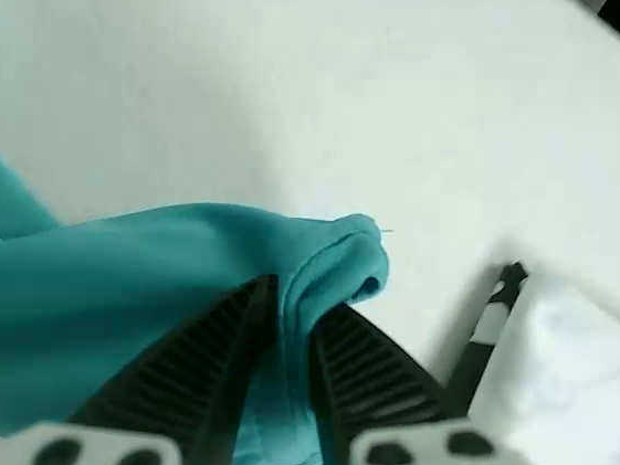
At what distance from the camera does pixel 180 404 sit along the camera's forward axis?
0.286ft

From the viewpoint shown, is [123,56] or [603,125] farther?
[603,125]

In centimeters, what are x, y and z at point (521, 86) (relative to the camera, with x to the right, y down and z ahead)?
(11.3, -7.8, 26.6)

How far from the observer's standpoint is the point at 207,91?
23.7 cm

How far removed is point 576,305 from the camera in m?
0.236

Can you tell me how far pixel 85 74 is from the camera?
22.8cm

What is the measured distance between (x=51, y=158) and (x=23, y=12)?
0.220 ft

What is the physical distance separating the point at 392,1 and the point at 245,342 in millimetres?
209

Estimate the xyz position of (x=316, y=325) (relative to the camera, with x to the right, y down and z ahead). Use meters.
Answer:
(0.002, 0.022, 0.117)

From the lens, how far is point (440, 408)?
0.088 meters

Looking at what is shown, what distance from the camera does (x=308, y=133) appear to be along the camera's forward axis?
246mm

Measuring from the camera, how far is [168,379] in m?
0.093

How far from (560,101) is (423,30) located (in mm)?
85

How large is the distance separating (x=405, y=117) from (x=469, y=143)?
0.122ft

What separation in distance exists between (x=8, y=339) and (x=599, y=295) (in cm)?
27.8

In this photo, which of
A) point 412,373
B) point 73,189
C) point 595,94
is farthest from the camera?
point 595,94

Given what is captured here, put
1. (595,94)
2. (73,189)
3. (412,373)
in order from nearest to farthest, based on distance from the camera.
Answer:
(412,373) → (73,189) → (595,94)

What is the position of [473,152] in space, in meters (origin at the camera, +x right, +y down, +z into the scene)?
(0.086, -0.042, 0.261)

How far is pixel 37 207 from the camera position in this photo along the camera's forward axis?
0.716 feet

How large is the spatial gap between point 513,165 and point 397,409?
21.1cm

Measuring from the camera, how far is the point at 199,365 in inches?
3.83

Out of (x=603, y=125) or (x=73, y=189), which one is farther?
(x=603, y=125)

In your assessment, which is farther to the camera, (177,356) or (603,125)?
(603,125)
